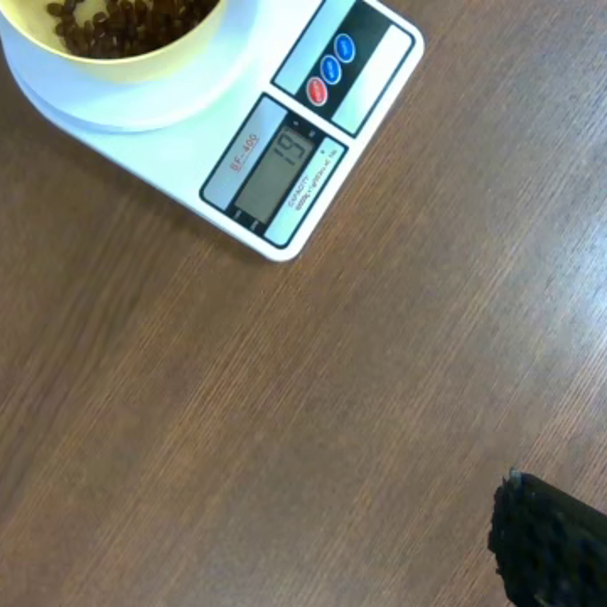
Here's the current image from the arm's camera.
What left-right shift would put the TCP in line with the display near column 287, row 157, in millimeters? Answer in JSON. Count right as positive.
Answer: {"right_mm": 21}
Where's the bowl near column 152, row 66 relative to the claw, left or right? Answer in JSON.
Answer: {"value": "left"}
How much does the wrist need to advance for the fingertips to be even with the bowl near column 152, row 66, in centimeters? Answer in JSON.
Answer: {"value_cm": 20.2}
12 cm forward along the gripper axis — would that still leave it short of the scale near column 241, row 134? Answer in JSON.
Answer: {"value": true}
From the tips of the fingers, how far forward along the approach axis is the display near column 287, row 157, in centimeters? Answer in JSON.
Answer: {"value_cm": 23.0}
